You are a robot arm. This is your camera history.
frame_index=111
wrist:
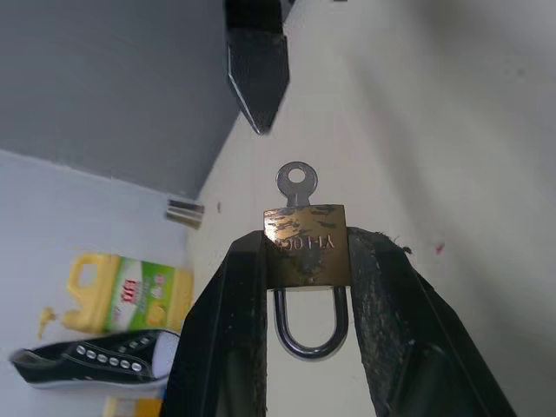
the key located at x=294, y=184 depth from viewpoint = 0.110 meters
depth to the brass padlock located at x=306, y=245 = 0.092 meters
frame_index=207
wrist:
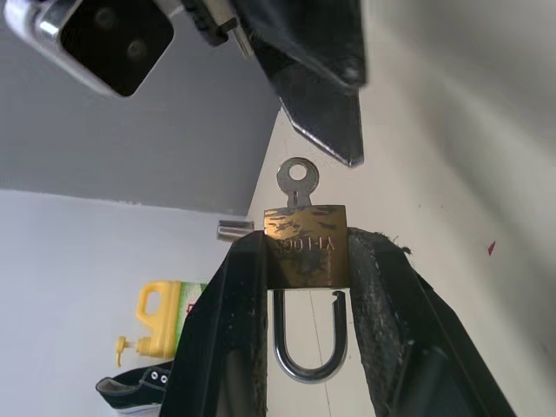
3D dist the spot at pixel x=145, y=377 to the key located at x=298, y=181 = 0.470 meters
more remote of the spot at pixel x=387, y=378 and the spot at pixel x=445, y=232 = The spot at pixel x=445, y=232
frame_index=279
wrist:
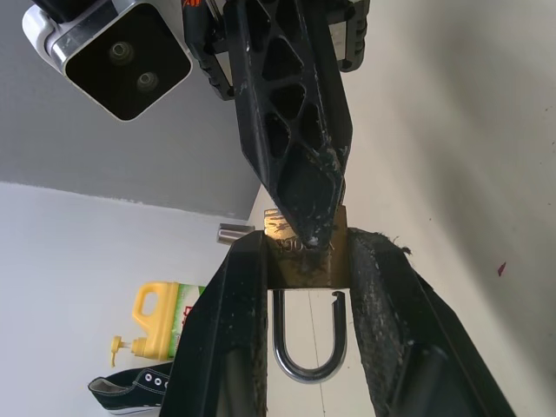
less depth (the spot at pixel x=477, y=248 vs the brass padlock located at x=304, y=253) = The brass padlock located at x=304, y=253
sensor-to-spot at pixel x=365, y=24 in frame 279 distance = 0.109 meters
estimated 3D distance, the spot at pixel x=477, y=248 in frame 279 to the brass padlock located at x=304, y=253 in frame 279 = 0.108 meters
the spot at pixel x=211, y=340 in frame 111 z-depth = 0.061 meters
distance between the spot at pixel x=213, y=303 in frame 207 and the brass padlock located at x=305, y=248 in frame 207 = 0.031 meters
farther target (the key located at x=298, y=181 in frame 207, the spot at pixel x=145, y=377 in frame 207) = The spot at pixel x=145, y=377 in frame 207
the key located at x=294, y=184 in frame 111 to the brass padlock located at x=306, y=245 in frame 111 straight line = 0.025 meters
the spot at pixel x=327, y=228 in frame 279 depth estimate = 0.083 meters
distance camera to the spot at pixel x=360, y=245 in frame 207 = 0.085 meters
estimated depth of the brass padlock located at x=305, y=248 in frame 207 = 0.091 meters
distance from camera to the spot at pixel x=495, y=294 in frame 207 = 0.141 meters
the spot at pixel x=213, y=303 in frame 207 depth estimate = 0.069 meters
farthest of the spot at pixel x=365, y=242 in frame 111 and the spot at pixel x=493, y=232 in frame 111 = The spot at pixel x=493, y=232 in frame 111
